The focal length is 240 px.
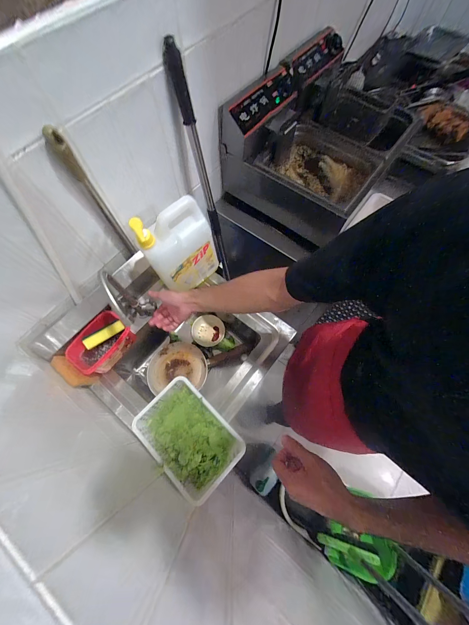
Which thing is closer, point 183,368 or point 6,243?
point 6,243

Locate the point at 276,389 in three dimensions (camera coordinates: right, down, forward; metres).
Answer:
(0.246, 0.447, 1.414)

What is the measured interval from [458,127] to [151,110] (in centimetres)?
132.0

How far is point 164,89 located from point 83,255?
0.414 metres

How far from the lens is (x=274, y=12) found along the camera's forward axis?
655 millimetres

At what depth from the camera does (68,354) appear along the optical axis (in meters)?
0.645

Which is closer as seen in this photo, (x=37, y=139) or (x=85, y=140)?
(x=37, y=139)

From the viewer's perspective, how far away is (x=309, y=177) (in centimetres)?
79.2

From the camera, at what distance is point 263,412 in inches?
53.44

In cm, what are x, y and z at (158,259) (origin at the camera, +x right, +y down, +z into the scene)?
(-19.8, -13.8, 63.4)

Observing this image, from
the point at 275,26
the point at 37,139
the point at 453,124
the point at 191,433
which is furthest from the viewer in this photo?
the point at 453,124

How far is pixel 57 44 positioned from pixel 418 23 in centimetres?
196.8

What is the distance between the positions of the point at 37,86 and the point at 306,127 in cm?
74.9

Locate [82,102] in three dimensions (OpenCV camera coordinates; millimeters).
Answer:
(-268, -372, 431)

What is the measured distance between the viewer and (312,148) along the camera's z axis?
0.845 metres

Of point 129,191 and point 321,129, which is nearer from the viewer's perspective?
point 129,191

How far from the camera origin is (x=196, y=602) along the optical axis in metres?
0.344

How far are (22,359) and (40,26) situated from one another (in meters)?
0.603

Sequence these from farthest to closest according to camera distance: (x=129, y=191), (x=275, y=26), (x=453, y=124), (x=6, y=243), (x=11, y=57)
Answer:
(x=453, y=124) → (x=275, y=26) → (x=129, y=191) → (x=6, y=243) → (x=11, y=57)

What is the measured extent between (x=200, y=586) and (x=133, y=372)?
632 millimetres

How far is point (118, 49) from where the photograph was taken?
409mm

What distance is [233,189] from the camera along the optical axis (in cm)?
88.9

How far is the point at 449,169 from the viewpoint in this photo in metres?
0.916
